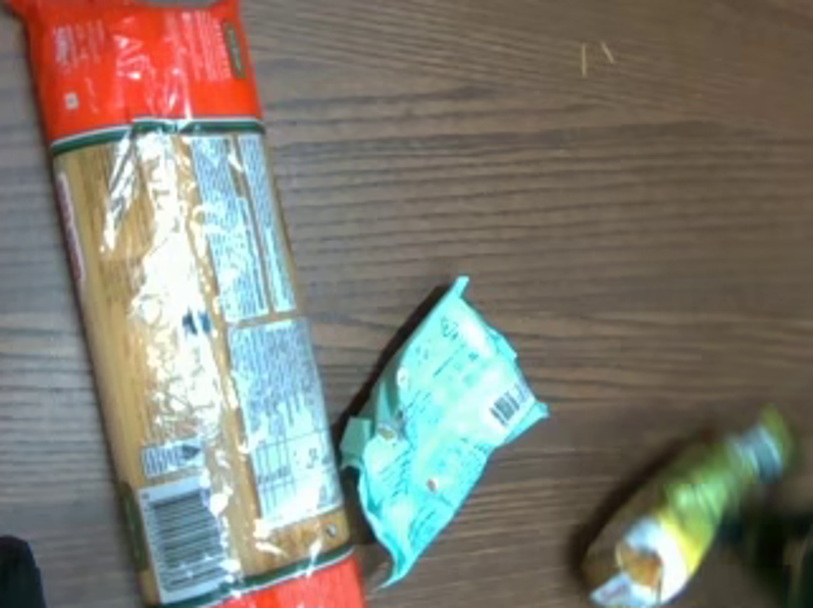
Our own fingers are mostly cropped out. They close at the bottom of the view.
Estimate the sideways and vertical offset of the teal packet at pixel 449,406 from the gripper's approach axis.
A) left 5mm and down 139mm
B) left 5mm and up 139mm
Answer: A
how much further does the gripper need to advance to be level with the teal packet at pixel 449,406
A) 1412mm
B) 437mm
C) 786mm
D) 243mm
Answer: D
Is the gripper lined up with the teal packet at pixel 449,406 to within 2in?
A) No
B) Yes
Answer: A
